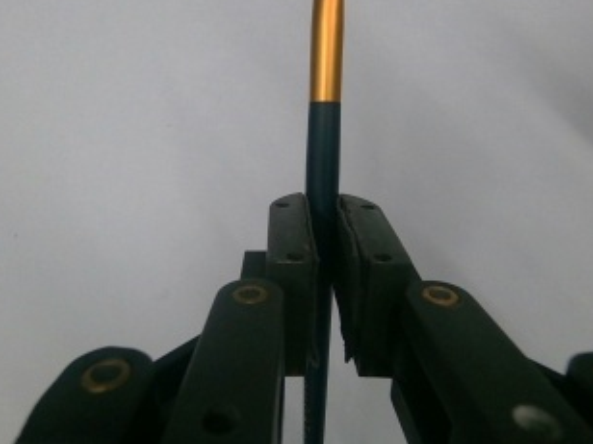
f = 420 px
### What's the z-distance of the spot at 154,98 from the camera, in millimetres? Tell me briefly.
From where the picture was taken, the spot at 154,98 is about 187mm away.

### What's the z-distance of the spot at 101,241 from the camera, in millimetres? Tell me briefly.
From where the picture was taken, the spot at 101,241 is about 175mm away.

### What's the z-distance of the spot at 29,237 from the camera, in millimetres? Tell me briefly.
From where the picture was taken, the spot at 29,237 is about 177mm away.

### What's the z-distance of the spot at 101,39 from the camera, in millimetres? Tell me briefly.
From where the picture was taken, the spot at 101,39 is about 196mm away.

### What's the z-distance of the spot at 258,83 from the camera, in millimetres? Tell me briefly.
From where the picture was taken, the spot at 258,83 is about 186mm away.

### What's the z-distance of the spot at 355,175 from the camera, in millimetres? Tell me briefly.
From where the picture was taken, the spot at 355,175 is about 174mm away.

